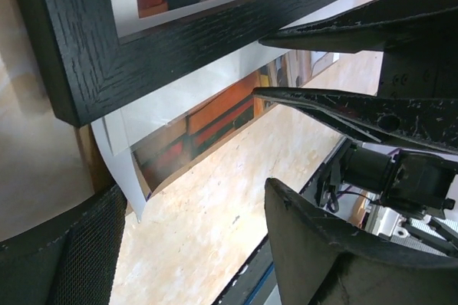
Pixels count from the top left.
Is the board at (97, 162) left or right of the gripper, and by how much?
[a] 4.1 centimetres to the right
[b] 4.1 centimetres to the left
b
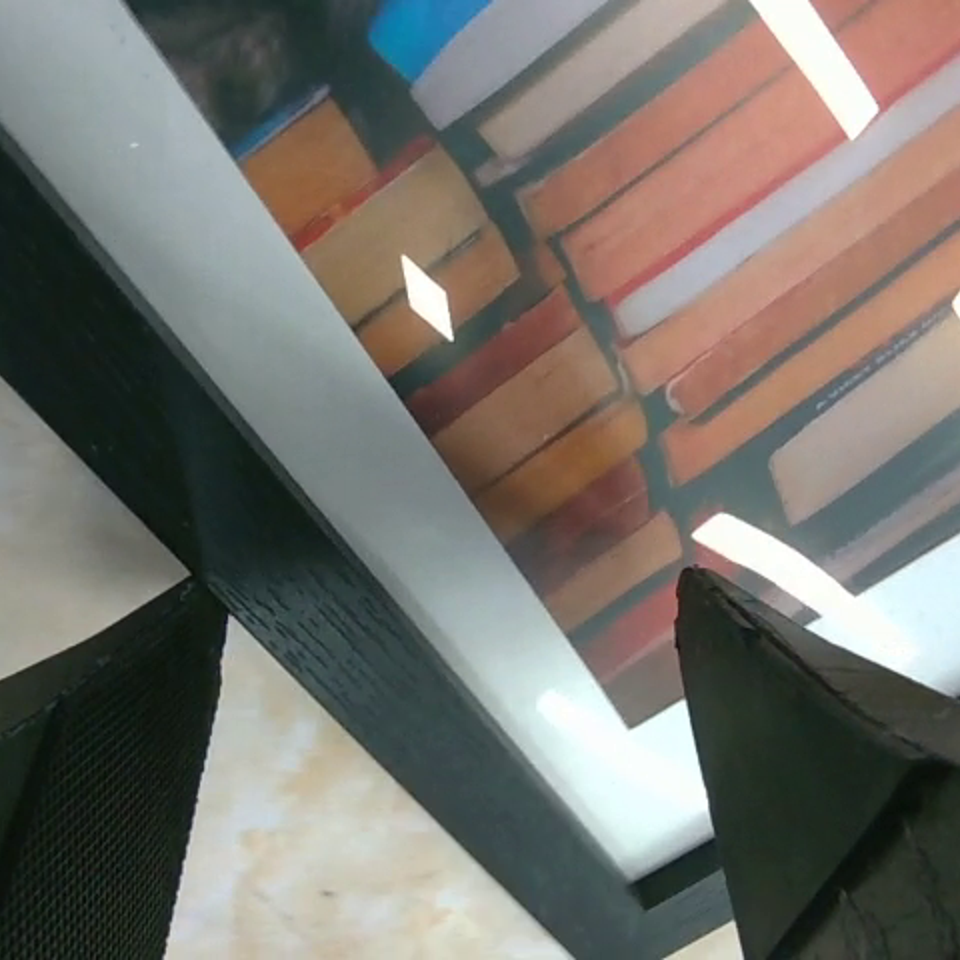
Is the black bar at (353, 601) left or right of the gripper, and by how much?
1.8 centimetres to the left
